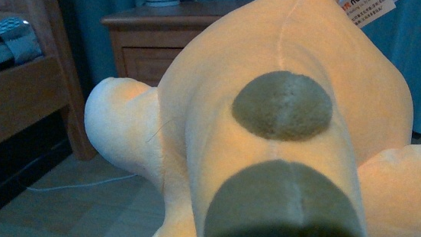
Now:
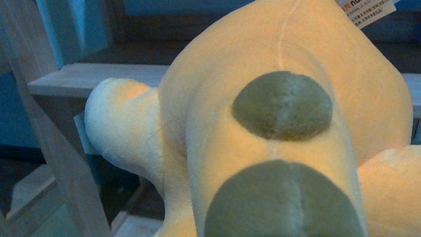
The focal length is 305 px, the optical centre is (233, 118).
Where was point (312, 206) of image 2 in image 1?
on the gripper
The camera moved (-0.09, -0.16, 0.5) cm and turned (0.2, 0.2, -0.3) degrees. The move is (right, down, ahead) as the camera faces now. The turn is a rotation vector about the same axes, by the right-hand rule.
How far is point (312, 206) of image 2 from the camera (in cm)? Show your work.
Same point in image 1: it moves with the camera, so can't triangulate
Depth ≈ 5.6 cm
